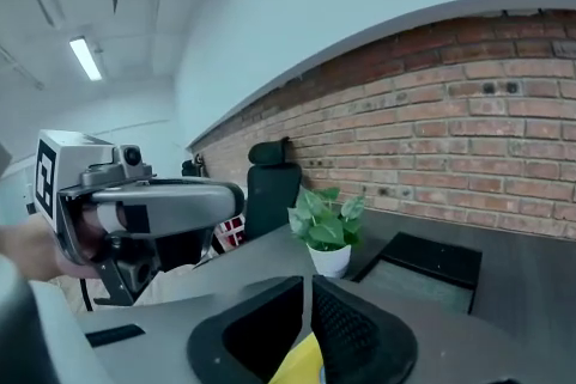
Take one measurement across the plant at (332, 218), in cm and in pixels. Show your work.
Actual span ≈ 15.3 cm
Opposite edges: (289, 218), (358, 218)
Span in the image = 358 - 289 = 69 px
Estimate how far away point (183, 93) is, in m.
2.260
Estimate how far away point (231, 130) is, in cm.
159.4
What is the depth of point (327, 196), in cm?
43.1
